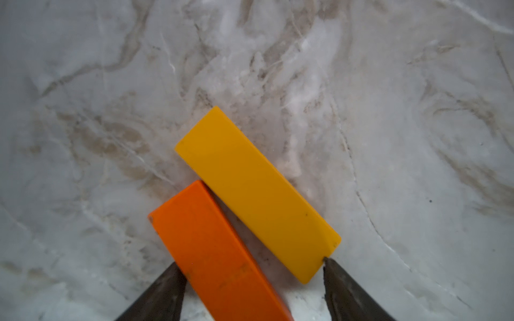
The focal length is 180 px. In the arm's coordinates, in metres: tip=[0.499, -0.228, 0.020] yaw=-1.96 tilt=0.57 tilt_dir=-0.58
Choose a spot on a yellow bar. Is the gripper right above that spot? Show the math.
Yellow bar: at (250, 189)
Going straight down, the gripper lands at: (254, 269)
Offset right in the picture ≈ -0.003 m
Offset up in the picture ≈ 0.040 m
Picture right, in the arm's axes = (cos(yaw), sin(yaw)) = (cos(-1.96), sin(-1.96)) = (-0.379, -0.925)
Picture up, in the arm's axes = (-sin(yaw), cos(yaw)) = (0.925, -0.379)
Move = offset right · picture right + offset up · picture up = -0.003 · (-0.379, -0.925) + 0.040 · (0.925, -0.379) = (0.038, -0.012) m
Goal = tip + move = (0.499, -0.228) + (0.038, -0.012) = (0.537, -0.240) m
Length of the move = √(0.038² + (-0.012)²) = 0.040 m
Lined up (within 0.02 m)? 0.040 ≥ 0.02, so no
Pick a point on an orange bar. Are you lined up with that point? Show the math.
Orange bar: at (212, 250)
Going straight down, the gripper lands at: (254, 269)
Offset right in the picture ≈ -0.021 m
Offset up in the picture ≈ 0.014 m
Picture right, in the arm's axes = (cos(yaw), sin(yaw)) = (cos(-1.96), sin(-1.96)) = (-0.379, -0.925)
Picture up, in the arm's axes = (-sin(yaw), cos(yaw)) = (0.925, -0.379)
Move = offset right · picture right + offset up · picture up = -0.021 · (-0.379, -0.925) + 0.014 · (0.925, -0.379) = (0.021, 0.014) m
Goal = tip + move = (0.499, -0.228) + (0.021, 0.014) = (0.520, -0.214) m
Length of the move = √(0.021² + 0.014²) = 0.025 m
Lined up (within 0.02 m)? 0.025 ≥ 0.02, so no
